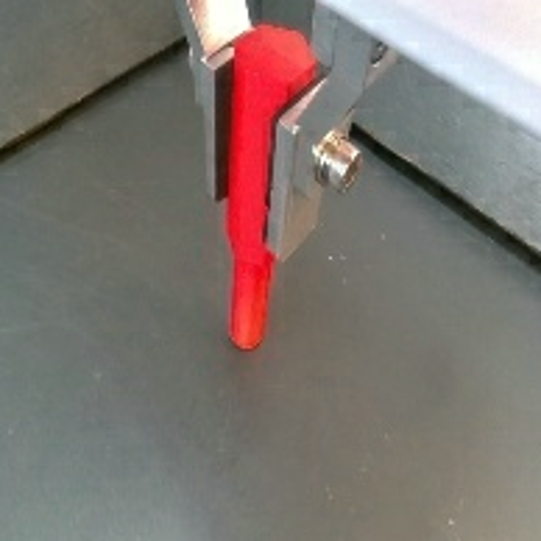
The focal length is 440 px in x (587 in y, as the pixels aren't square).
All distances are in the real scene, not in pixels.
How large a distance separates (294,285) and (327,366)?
3.5 centimetres

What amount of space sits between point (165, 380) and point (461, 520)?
0.12m

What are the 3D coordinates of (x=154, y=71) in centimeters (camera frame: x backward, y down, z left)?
(-29.5, -10.2, 7.9)

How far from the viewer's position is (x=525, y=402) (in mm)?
188

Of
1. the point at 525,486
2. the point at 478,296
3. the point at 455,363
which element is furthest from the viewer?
the point at 478,296

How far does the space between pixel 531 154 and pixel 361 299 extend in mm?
103

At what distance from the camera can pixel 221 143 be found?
5.47 inches

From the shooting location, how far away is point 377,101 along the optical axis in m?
0.26

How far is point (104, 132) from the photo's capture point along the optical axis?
0.848 feet

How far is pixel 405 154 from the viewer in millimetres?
253

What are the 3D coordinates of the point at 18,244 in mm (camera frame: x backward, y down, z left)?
(-209, -10, 127)

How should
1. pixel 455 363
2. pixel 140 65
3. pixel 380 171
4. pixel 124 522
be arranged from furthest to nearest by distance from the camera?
1. pixel 140 65
2. pixel 380 171
3. pixel 455 363
4. pixel 124 522

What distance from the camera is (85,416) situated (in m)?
0.17

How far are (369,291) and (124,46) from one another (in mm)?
200

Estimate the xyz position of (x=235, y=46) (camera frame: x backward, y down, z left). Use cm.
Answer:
(-13.1, -5.0, 1.1)

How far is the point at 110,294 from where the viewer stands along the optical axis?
198mm

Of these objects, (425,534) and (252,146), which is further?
(425,534)

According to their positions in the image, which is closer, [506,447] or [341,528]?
[341,528]

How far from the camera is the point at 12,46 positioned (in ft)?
0.79

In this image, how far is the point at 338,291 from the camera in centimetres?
21.1

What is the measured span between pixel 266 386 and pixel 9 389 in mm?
106

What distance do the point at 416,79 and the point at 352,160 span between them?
16.4cm

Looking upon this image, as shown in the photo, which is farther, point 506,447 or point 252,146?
point 506,447
